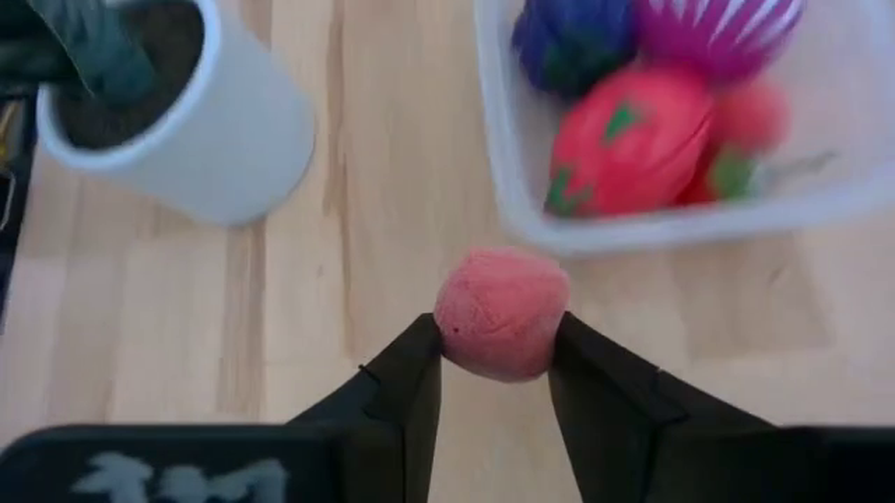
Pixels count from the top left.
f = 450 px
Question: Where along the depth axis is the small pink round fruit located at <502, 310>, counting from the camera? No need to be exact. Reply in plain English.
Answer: The camera is 0.09 metres from the small pink round fruit located at <502, 310>.

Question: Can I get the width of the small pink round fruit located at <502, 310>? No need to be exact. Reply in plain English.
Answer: 0.03 metres

